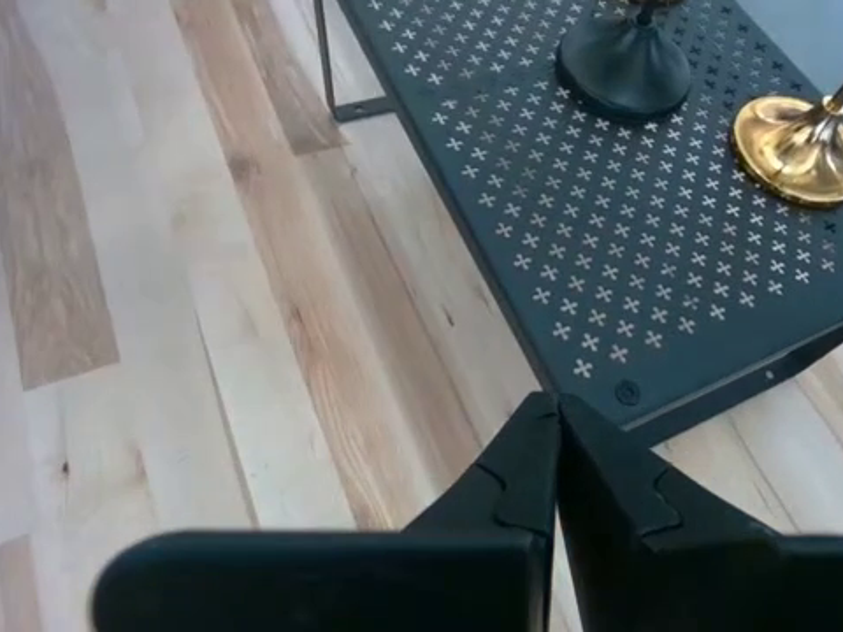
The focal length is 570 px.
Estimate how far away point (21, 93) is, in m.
0.38
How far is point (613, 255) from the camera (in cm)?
22.2
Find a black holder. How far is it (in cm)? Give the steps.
Position in the image: (624, 71)
Endpoints: (561, 83), (684, 53)
Size in pixels = √((684 - 561)² + (83 - 53)²) = 127 px
Actual size ≈ 6.2 cm
Distance from the camera = focal length × actual size / size in pixels = 570 × 6.2 / 127 = 27.8 cm
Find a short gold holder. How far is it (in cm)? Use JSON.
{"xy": [799, 150], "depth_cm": 24.9}
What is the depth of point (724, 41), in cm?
30.0
